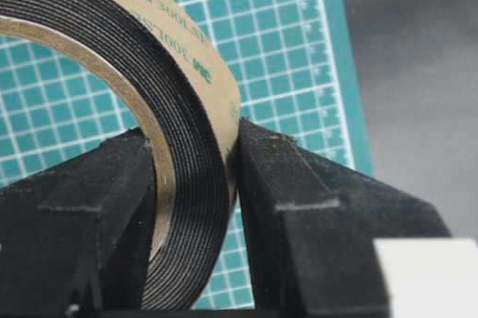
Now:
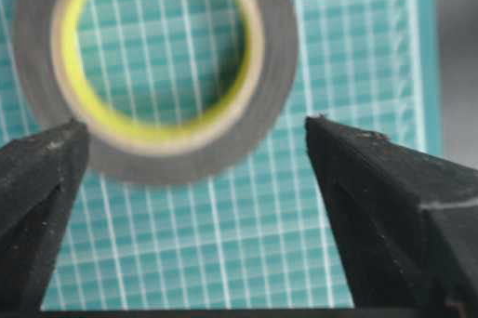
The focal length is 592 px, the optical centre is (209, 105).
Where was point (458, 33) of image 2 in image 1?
[370, 12]
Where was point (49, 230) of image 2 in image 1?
on the gripper
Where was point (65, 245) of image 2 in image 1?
hidden
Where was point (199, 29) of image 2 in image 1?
hidden
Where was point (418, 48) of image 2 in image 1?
[330, 32]
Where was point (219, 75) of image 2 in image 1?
hidden
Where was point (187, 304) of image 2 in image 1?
hidden
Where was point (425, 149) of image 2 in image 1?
[348, 132]
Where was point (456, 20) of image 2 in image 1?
[367, 0]
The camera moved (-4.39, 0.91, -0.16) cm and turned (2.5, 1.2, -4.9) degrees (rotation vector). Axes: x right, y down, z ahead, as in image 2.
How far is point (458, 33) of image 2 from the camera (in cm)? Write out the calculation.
In image 1: (370, 12)
Lens distortion: small
Corrected for the turn = (370, 12) rotated by (-2.5, -1.2, 4.9) degrees = (362, 52)
Parallax in x = 362 - 458 = -96 px
Pixels from centre = 362 - 209 = 153 px
Depth = (focal length × move right - pixels from centre × move ahead) / parallax = (592 × (-4.39) - 153 × (-0.16)) / (-96) = (-2598.88 - (-24.48)) / (-96) = -2574.4 / (-96) = 26.8 cm
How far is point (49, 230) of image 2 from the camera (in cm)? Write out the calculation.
In image 1: it moves with the camera, so can't triangulate
Depth by eye ≈ 13.5 cm
